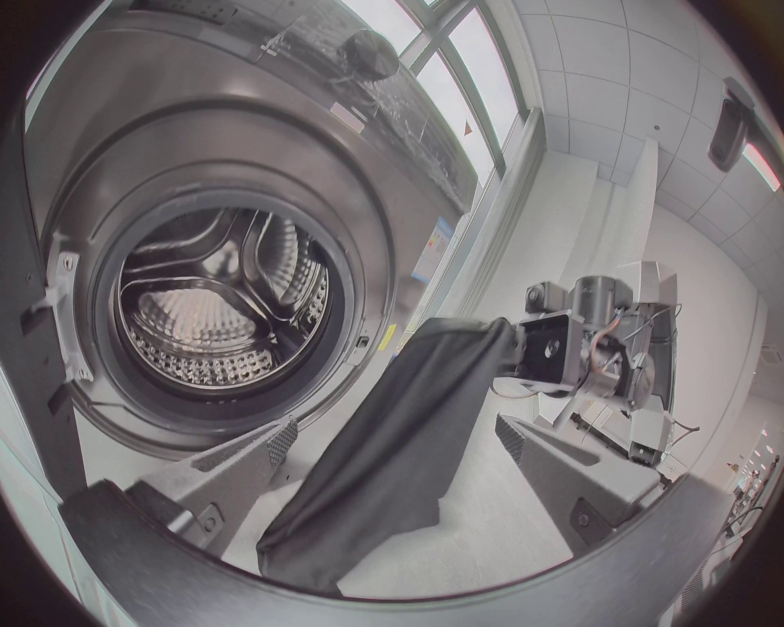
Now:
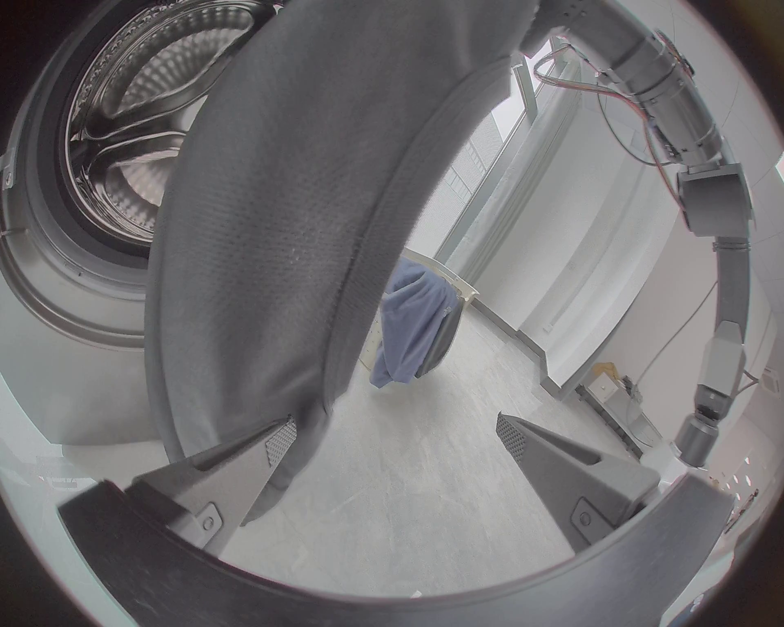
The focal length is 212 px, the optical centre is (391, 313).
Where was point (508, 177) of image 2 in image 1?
[484, 235]
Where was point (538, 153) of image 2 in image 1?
[509, 207]
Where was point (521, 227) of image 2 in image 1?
[501, 276]
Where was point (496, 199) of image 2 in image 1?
[474, 257]
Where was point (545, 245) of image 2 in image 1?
[525, 290]
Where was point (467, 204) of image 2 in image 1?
[448, 263]
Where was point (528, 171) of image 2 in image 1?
[502, 226]
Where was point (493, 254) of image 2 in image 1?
[477, 304]
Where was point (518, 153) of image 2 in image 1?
[491, 211]
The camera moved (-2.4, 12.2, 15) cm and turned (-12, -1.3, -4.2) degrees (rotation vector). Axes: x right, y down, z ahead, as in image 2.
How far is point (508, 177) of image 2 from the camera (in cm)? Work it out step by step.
Match in image 1: (484, 235)
Lens distortion: too large to triangulate
Depth ≈ 141.6 cm
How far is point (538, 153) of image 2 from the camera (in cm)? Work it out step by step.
Match in image 1: (509, 207)
Lens distortion: too large to triangulate
Depth ≈ 132.9 cm
